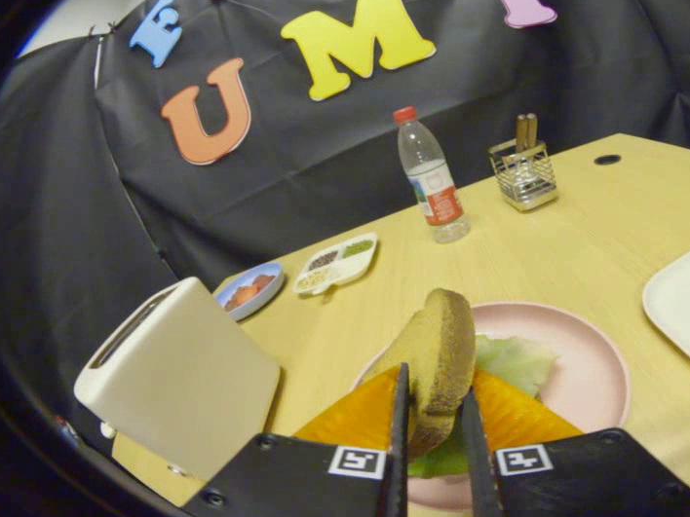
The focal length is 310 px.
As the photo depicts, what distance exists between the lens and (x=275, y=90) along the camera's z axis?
744 millimetres

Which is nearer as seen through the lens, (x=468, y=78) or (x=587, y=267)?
(x=587, y=267)

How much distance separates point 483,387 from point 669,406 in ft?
0.45

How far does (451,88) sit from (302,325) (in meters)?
0.71

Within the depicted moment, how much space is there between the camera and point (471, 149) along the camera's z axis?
72.5 cm

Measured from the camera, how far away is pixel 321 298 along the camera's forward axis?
0.50m

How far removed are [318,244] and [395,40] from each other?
0.65m

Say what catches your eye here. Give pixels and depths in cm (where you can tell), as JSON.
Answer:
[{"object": "white divided dish", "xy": [336, 263], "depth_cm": 57.7}, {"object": "wooden table", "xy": [588, 232], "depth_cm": 29.4}, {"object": "pink plate", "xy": [588, 358], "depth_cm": 15.6}, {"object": "wire holder", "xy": [524, 173]}, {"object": "white toaster", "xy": [183, 378]}, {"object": "water bottle", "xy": [432, 178]}]

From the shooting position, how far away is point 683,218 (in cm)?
19.4

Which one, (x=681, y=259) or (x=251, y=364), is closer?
(x=681, y=259)

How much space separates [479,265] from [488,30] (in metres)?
0.73

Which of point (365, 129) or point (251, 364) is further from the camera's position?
point (365, 129)

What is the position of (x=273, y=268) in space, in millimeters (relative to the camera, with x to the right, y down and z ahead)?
(-165, 27, 701)

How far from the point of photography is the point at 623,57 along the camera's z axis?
0.42 meters

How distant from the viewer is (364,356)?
31.7 centimetres

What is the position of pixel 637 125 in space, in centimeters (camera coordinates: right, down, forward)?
(81.5, -44.1, 52.2)

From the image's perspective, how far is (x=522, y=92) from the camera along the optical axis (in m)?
0.61

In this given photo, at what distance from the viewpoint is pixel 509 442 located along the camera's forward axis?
71mm
